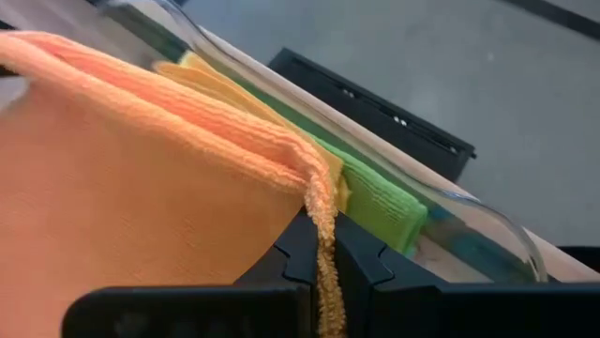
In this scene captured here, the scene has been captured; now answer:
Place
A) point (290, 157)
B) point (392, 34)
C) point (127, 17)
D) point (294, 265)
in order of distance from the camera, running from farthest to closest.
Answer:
point (392, 34), point (127, 17), point (290, 157), point (294, 265)

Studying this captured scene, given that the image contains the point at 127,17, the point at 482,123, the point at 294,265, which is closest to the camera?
the point at 294,265

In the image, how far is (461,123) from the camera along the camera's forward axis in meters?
1.075

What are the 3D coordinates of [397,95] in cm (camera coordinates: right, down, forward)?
(36.7, -27.2, 113.5)

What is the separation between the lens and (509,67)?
1.111 m

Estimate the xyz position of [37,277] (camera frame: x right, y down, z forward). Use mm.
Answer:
(-117, 49, 135)

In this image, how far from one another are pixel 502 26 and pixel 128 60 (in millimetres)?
1358

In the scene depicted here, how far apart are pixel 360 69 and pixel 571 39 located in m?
0.769

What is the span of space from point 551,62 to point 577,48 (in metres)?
0.105

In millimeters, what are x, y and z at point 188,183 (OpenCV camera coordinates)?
(-49, 7, 136)

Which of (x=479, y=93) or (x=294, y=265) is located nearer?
(x=294, y=265)

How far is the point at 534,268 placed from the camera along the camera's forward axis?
0.193 m

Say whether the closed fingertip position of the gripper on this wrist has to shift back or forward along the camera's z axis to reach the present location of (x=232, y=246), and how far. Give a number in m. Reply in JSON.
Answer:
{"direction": "forward", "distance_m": 0.023}

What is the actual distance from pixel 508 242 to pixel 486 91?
1.098 meters

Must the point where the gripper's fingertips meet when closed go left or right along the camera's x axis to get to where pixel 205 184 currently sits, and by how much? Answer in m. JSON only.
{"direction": "left", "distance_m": 0.052}

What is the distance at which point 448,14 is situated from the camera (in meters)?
1.202

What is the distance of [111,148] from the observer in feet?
0.460

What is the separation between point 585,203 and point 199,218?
1.263 metres

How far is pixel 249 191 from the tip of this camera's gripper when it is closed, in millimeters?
39

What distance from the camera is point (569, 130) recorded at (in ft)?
3.355

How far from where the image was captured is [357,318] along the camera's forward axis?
0.237 feet

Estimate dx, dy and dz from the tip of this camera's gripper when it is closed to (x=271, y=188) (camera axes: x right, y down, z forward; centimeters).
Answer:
(-2.1, -1.1, 1.2)

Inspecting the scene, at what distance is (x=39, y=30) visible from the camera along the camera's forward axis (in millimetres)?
311

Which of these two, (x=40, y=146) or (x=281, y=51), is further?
(x=281, y=51)

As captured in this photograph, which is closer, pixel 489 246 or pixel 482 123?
pixel 489 246

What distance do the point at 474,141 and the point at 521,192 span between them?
22.0cm

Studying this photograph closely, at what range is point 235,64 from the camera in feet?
0.842
